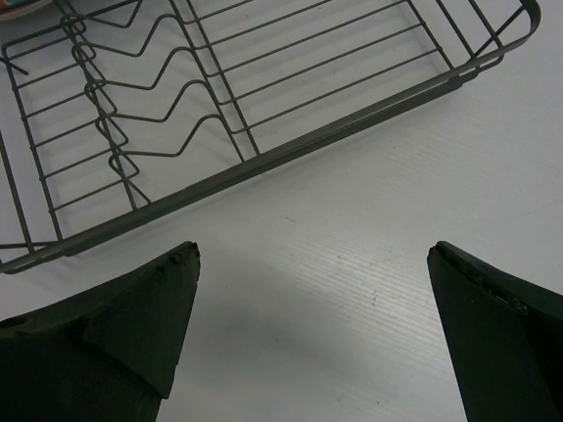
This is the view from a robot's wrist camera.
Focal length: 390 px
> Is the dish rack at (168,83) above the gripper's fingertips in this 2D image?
yes
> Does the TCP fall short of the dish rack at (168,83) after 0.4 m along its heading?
no
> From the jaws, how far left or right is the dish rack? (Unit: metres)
0.135 m left
